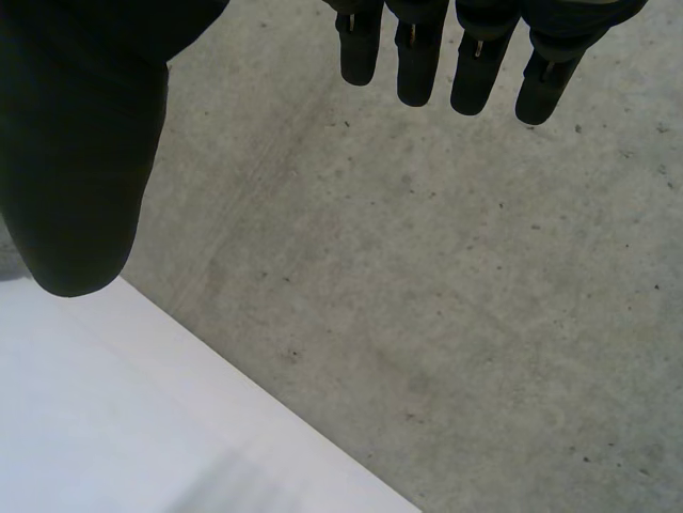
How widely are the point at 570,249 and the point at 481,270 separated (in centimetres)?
12.7

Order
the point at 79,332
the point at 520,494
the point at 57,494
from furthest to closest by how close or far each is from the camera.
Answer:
the point at 520,494
the point at 79,332
the point at 57,494

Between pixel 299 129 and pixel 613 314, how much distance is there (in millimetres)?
540

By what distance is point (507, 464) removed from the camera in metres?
0.612

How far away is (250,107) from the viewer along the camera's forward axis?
68.8 cm

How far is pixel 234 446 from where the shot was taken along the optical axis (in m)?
0.497

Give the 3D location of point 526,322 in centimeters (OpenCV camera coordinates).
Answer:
(27.5, 10.1, 61.0)

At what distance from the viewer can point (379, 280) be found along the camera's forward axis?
0.649m

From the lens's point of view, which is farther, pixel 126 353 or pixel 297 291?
pixel 297 291

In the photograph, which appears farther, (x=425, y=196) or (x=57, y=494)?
(x=425, y=196)

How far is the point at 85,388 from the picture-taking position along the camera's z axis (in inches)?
17.05

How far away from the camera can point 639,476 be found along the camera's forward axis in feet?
1.907

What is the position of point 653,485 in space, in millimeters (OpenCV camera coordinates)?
(438, 322, 578)

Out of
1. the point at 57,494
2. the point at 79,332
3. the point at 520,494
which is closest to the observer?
the point at 57,494

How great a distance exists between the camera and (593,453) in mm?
592

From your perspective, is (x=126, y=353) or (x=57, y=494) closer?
(x=57, y=494)

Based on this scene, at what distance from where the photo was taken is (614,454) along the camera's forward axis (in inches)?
23.12

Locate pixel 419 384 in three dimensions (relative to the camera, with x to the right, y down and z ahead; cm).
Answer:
(12.4, 19.8, 63.6)

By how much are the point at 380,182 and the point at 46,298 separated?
1.584 feet

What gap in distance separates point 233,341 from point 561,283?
1.679ft

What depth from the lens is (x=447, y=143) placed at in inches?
24.93

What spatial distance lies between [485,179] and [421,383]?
1.051 ft

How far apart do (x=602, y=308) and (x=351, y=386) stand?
38.2 centimetres
